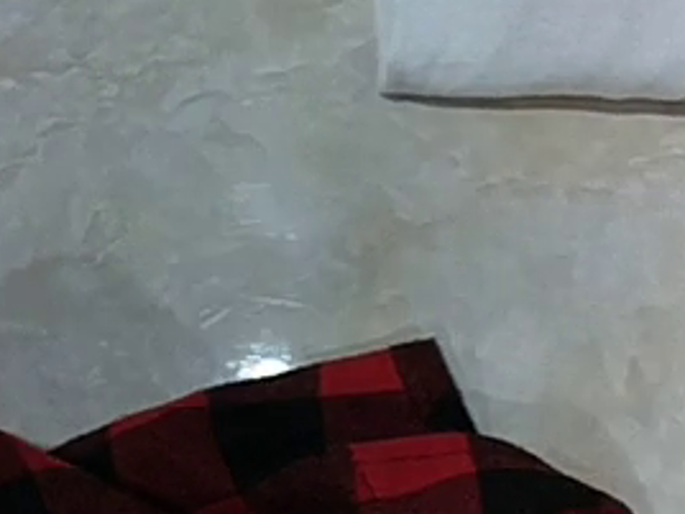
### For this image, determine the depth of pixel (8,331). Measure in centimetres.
Roughly 31.0 cm.

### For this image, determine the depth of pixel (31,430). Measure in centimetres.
Roughly 29.9 cm.

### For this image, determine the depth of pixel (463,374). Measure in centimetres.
Roughly 29.6 cm.

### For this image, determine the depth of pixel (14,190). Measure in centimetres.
Roughly 32.5 cm.

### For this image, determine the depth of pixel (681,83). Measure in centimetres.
Roughly 29.5 cm.

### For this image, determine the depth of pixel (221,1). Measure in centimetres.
Roughly 34.0 cm.

